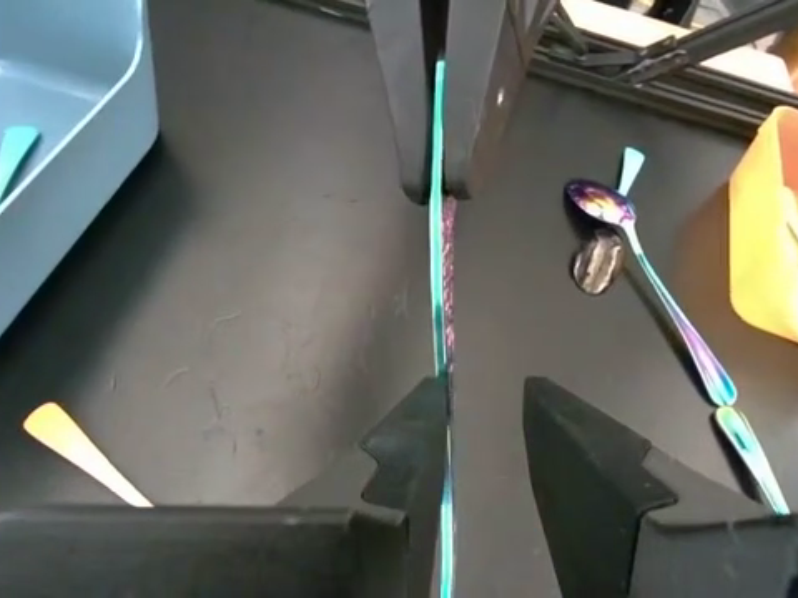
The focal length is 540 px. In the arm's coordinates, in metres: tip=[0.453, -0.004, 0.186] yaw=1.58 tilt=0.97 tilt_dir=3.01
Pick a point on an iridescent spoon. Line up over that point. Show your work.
Iridescent spoon: at (599, 200)
Where the gripper would land: (377, 562)
Offset right in the picture ≈ 0.151 m
Offset up in the picture ≈ 0.250 m
Picture right, in the arm's axes = (cos(yaw), sin(yaw)) = (cos(1.58), sin(1.58)) = (-0.009, 1.000)
Picture up, in the arm's axes = (-sin(yaw), cos(yaw)) = (-1.000, -0.009)
Move = offset right × picture right + offset up × picture up = 0.151 × (-0.009, 1.000) + 0.250 × (-1.000, -0.009) = (-0.251, 0.149) m
New position = tip + move = (0.453, -0.004) + (-0.251, 0.149) = (0.202, 0.145) m
Distance to move = √((-0.251)² + 0.149²) = 0.292 m
Lined up already (within 0.02 m)? 0.292 ≥ 0.02, so no
